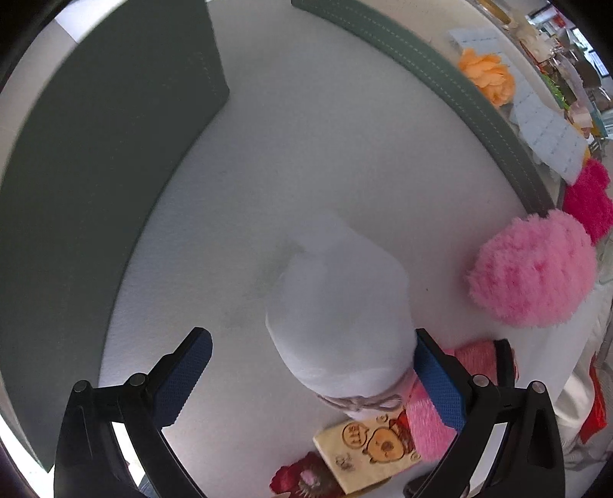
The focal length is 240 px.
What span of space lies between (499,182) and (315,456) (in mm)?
238

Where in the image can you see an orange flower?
(487,77)

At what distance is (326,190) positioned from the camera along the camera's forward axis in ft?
0.367

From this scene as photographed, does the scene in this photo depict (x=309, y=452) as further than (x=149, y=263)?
Yes

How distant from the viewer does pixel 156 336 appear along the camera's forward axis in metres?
0.108

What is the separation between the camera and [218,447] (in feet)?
0.388

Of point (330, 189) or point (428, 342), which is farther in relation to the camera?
point (330, 189)

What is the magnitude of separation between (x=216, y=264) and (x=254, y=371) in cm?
6.0

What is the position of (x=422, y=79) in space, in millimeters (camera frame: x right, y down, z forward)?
(77, -124, 111)

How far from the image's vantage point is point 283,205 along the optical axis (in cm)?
11.0

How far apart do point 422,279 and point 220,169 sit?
4.81 inches

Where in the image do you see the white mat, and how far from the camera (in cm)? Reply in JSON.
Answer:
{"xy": [307, 153], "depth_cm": 10.9}

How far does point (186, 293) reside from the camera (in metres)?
0.108

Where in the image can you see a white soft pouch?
[341, 307]

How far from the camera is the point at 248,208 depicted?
10.8cm

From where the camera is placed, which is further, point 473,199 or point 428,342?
point 473,199

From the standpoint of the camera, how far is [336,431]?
122 millimetres

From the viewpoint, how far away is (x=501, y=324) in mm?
134

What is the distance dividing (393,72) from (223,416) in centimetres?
24.2

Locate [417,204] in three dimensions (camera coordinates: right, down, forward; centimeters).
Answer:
(6.0, -3.1, 11.8)
